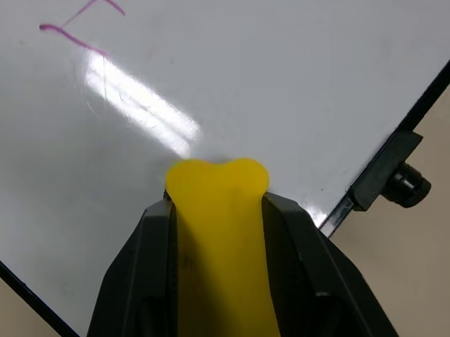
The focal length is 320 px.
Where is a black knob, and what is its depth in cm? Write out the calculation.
Position in the image: (407, 187)
Endpoints: (392, 176), (420, 200)
Size in the image = sqrt((420 - 392)^2 + (200 - 176)^2) = 37 px
True size ≈ 1.2 cm
Depth = focal length * true size / size in the image = 320 * 1.2 / 37 = 10.4 cm
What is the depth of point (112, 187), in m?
0.118
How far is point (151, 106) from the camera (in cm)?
12.1
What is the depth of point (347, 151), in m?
0.108
